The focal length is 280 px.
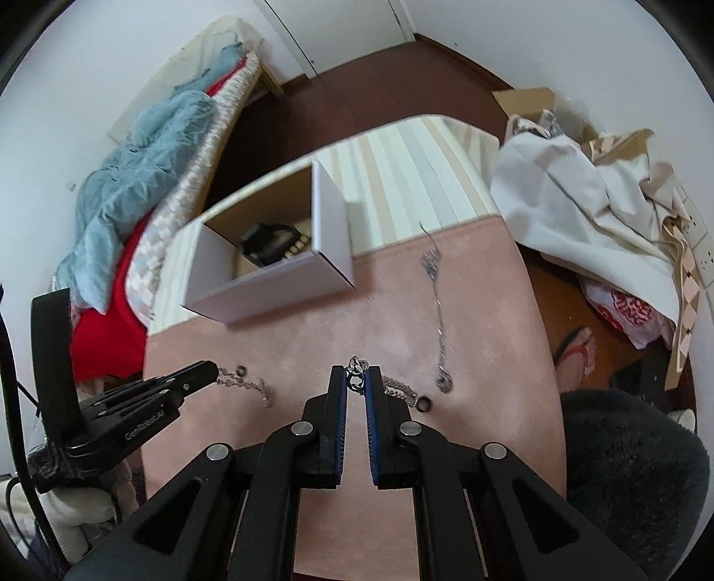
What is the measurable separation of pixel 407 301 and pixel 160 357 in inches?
15.67

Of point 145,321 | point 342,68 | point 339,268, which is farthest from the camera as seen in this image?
point 342,68

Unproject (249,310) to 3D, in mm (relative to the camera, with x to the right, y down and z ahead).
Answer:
(-118, 8, 291)

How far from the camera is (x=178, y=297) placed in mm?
397

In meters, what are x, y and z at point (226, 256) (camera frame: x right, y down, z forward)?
(-0.175, -0.065, 0.345)

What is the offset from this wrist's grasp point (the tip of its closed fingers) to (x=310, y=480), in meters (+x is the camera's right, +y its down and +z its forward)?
(-0.013, 0.010, -0.068)

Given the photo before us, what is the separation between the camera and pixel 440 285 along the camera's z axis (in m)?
0.23

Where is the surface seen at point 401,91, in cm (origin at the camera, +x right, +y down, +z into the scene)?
(24.4, -111.8, 112.1)

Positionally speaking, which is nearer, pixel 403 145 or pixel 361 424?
pixel 361 424

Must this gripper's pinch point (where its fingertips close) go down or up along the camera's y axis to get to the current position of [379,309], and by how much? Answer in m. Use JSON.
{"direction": "up", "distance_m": 0.031}

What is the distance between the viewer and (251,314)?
0.30m

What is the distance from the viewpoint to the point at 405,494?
181 mm

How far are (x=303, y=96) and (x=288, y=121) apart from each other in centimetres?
35.2

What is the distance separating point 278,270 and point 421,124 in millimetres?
290

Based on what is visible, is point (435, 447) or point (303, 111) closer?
point (435, 447)

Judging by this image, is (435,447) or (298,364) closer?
(435,447)

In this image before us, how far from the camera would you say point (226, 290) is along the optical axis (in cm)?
24.0

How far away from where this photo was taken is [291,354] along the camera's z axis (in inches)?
10.56

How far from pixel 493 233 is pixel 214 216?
320 mm

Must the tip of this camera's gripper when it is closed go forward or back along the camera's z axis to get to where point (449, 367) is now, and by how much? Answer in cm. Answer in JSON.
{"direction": "forward", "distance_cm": 7.7}

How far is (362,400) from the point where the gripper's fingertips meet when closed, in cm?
10.6

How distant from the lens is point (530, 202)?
21.88 inches

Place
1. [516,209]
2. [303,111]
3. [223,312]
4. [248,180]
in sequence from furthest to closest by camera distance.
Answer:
[303,111] > [248,180] > [516,209] > [223,312]

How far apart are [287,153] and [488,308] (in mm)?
1367

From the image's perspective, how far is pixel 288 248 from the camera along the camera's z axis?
306 millimetres

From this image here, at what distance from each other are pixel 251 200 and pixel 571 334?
68.5 cm

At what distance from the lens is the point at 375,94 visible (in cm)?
119.2
